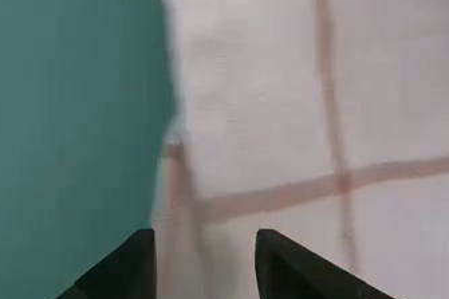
How do I reposition the tool tip sideways and up or down so it's aimed at the cloth at (381, 48)?

You point straight at the cloth at (381, 48) after moving 6.4 centimeters to the right and 4.6 centimeters up.

Distance and direction, both horizontal and vertical, from the gripper's aim to the strip at (225, 207)?

For a straight-on approach to the strip at (225, 207), shift the end effector 0.8 centimeters to the right and 0.1 centimeters up.

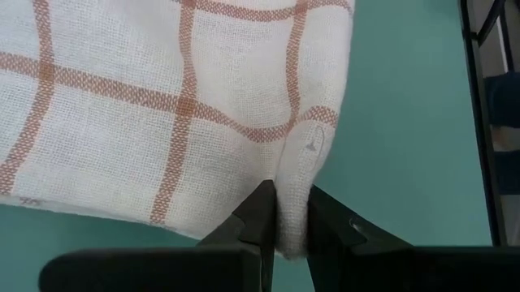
How do I reposition the tool tip sideways and up or down so it's aimed at the strip at (17, 156)?

You point straight at the strip at (17, 156) after moving 11.0 centimeters to the left and 1.6 centimeters up.

Distance and direction, both horizontal and vertical, from the gripper's aim to the cloth at (171, 96)?

For a straight-on approach to the cloth at (171, 96), shift the end effector 5.3 centimeters to the left and 3.6 centimeters up.

